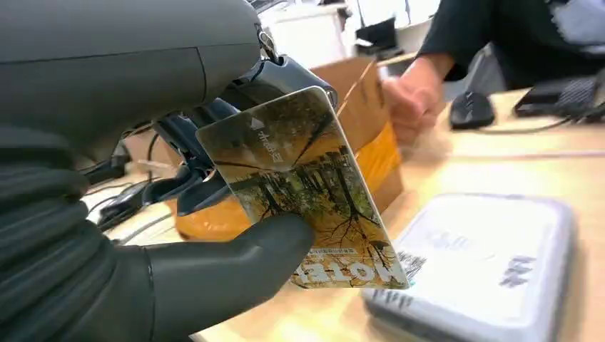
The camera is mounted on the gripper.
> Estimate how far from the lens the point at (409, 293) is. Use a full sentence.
The estimated depth of the point at (409, 293) from the camera is 16 cm.
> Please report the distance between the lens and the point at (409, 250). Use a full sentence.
The point at (409, 250) is at a depth of 19 cm.
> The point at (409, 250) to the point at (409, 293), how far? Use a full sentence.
The vector from the point at (409, 250) to the point at (409, 293) has a length of 3 cm.
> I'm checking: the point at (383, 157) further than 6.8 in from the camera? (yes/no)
Yes
